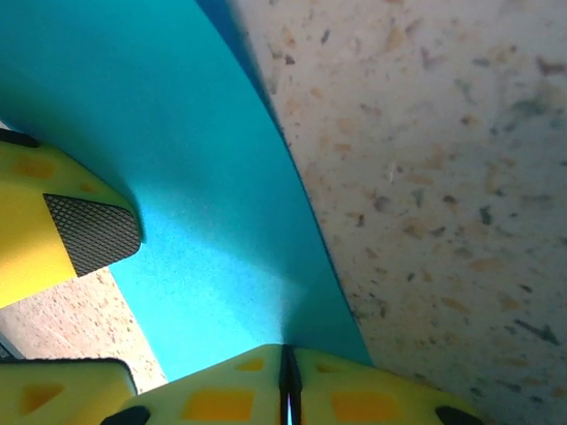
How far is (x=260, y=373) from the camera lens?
0.074m

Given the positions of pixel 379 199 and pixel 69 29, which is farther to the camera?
pixel 69 29

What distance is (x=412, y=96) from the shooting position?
0.167 ft

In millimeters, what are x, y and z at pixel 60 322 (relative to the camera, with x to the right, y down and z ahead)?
(-122, 60, 221)

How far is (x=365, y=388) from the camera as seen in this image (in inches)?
2.71

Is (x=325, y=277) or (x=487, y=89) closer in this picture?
(x=487, y=89)

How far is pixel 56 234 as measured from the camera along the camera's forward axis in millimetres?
104

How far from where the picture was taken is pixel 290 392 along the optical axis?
80mm

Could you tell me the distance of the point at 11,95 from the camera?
4.51 inches

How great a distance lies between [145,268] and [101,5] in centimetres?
7.1

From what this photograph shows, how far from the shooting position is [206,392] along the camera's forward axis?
2.69 inches

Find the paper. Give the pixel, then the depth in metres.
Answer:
[160, 138], 0.085 metres

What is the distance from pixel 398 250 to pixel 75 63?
0.081 metres

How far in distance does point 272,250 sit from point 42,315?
0.224m

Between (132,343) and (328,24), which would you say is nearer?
(328,24)

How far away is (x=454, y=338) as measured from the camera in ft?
0.205

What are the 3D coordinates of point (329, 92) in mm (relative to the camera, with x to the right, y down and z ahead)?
(7, -17, 58)
